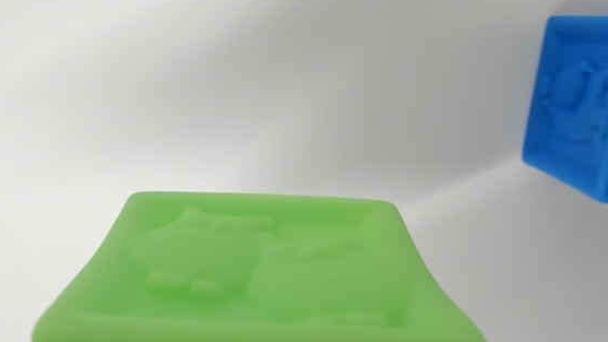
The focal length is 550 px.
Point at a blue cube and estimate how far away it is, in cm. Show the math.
Location: (570, 107)
Edge pixels: (564, 15), (564, 183)
Size in pixels = 183 - 15 = 168 px
Physical size: about 5.9 cm
Depth = focal length * physical size / size in pixels = 550 * 5.9 / 168 = 19.3 cm
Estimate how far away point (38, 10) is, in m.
0.195
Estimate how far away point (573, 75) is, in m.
0.185
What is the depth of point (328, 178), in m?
0.214
